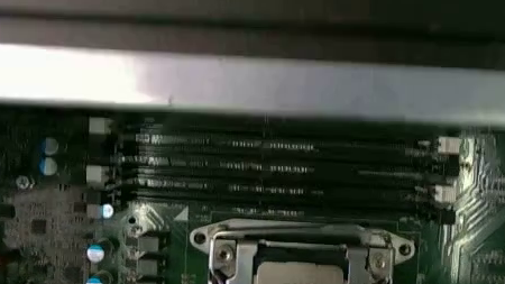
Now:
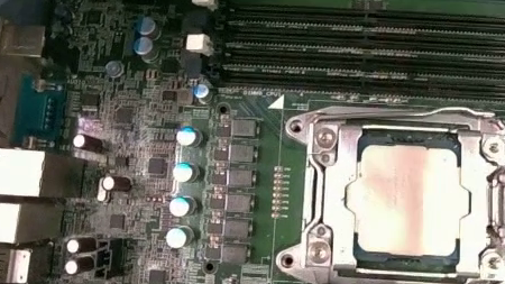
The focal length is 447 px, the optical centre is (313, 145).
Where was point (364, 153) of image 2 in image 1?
[259, 268]
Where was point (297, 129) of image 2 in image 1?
[201, 240]
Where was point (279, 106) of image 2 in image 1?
[184, 217]
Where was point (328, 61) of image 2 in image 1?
[227, 177]
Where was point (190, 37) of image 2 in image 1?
[89, 169]
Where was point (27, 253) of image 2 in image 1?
out of view
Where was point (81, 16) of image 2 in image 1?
out of view
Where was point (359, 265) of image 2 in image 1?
out of view
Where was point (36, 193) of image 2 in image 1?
out of view
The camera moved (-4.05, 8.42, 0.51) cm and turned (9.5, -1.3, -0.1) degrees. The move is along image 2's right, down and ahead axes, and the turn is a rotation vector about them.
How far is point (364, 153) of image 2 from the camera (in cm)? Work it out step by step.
Same point in image 1: (259, 268)
Lens distortion: small
Corrected for the turn = (259, 268) rotated by (-9.5, 1.3, 0.1) degrees = (266, 352)
Parallax in y = 352 - 153 = 199 px
Pixels from centre = 352 - 145 = 207 px
Depth = (focal length * move down - pixels from centre * move ahead) / parallax = (447 * 8.42 - 207 * 0.51) / 199 = (3763.74 - 105.57) / 199 = 3658.17 / 199 = 18.4 cm
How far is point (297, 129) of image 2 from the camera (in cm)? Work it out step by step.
Same point in image 1: (201, 240)
Lens distortion: small
Corrected for the turn = (201, 240) rotated by (-9.5, 1.3, 0.1) degrees = (206, 320)
Parallax in y = 320 - 129 = 191 px
Pixels from centre = 320 - 145 = 175 px
Depth = (focal length * move down - pixels from centre * move ahead) / parallax = (447 * 8.42 - 175 * 0.51) / 191 = (3763.74 - 89.25) / 191 = 3674.49 / 191 = 19.2 cm
